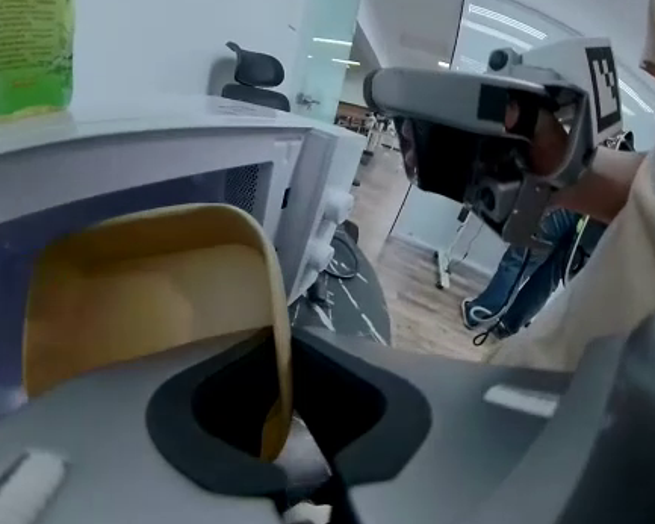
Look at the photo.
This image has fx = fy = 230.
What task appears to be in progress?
Moving a container at a microwave
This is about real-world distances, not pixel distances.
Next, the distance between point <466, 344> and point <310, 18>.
That's roughly 2.62 metres.
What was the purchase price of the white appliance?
The photo cannot show that.
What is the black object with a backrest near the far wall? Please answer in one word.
Chair
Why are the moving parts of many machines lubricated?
Lubrication reduces friction and wear between surfaces that move against each other.
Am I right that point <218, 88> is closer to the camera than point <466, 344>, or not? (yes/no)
Yes.
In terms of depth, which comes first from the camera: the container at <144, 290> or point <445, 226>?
The container at <144, 290> is in front.
